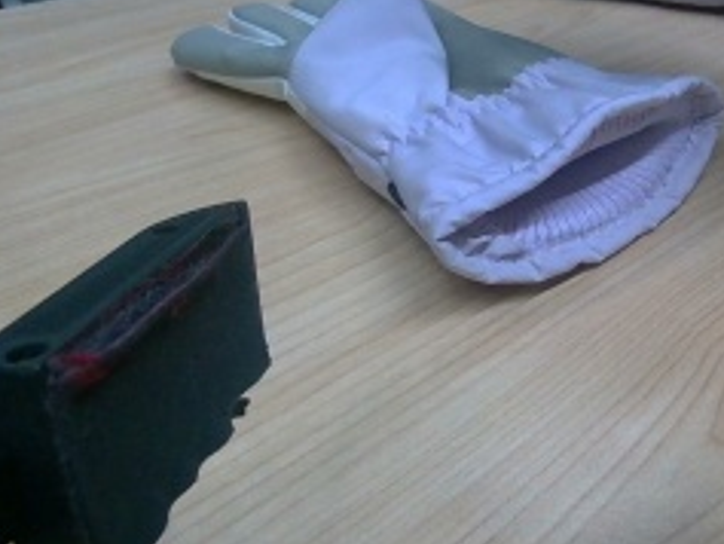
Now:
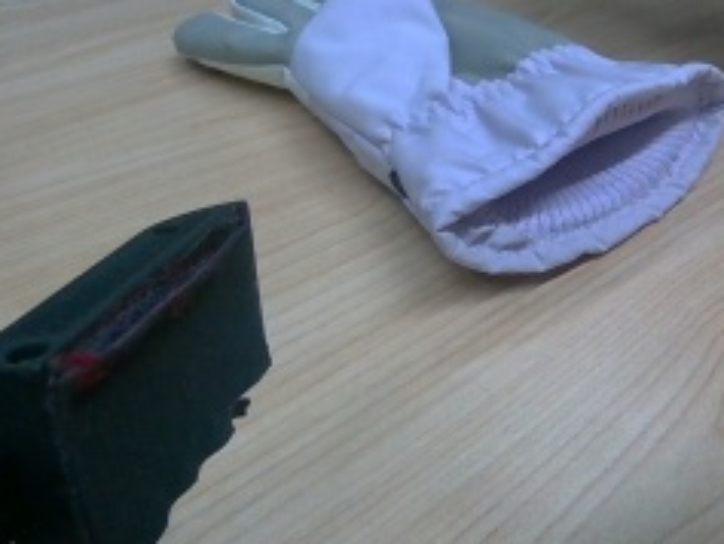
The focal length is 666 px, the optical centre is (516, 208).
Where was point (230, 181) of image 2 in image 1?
[228, 192]
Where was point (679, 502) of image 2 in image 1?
[675, 509]
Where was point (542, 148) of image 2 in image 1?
[538, 160]
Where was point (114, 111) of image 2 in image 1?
[112, 123]
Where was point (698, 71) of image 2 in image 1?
[690, 84]
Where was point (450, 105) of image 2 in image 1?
[447, 118]
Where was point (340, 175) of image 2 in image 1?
[338, 187]
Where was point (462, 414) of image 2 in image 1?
[460, 422]
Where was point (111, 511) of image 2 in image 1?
on the gripper
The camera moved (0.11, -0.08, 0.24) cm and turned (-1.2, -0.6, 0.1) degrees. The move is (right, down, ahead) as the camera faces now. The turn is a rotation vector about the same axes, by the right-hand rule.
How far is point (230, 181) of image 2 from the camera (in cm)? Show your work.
In image 1: (228, 192)
Lens distortion: small
With the camera's turn undone = (228, 192) rotated by (1.2, 0.6, -0.1) degrees = (236, 179)
Shift in x = 236 - 230 = 6 px, too small to triangulate
Estimated depth ≈ 23.4 cm
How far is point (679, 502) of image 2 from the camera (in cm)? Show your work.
In image 1: (675, 509)
Lens distortion: small
With the camera's turn undone = (675, 509) rotated by (1.2, 0.6, -0.1) degrees = (681, 493)
Shift in y = 493 - 502 = -9 px, too small to triangulate
Estimated depth ≈ 13.5 cm
